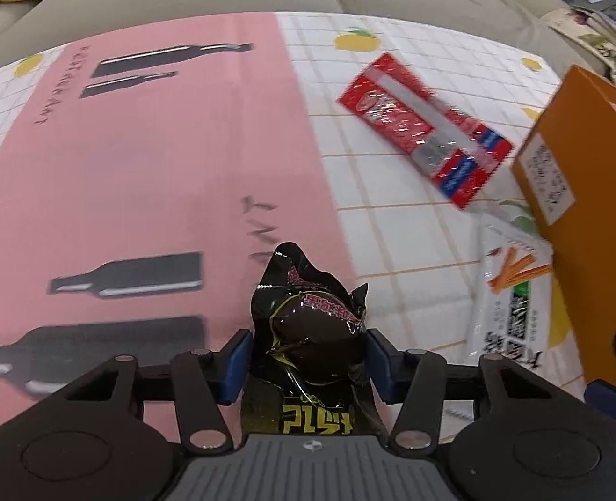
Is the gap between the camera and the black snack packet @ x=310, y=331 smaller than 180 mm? yes
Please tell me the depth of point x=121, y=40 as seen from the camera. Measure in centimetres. 33.5 cm
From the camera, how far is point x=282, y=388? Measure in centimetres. 13.0 cm
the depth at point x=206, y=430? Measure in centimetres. 6.3 cm
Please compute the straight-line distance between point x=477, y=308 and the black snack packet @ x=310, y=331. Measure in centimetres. 11.2 cm
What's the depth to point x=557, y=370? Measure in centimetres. 17.3 cm
